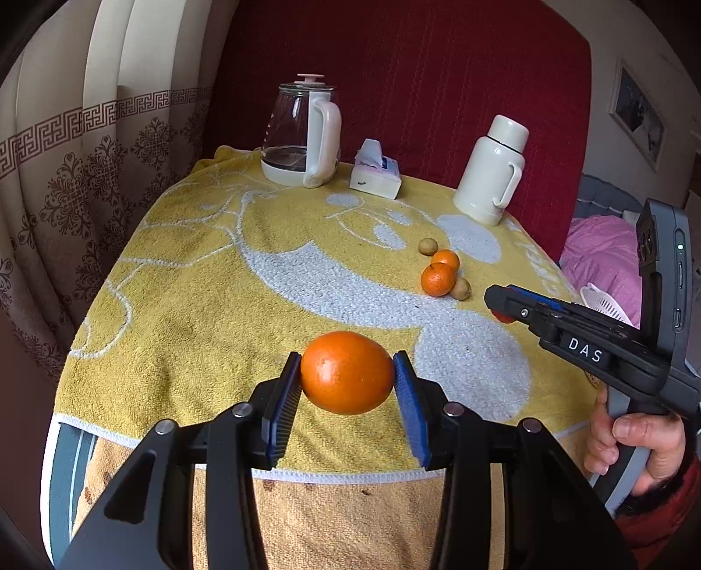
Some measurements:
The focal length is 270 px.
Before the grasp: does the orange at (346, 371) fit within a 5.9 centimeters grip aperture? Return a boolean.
true
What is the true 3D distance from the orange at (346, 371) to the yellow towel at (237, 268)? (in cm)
21 centimeters
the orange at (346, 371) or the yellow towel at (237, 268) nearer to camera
the orange
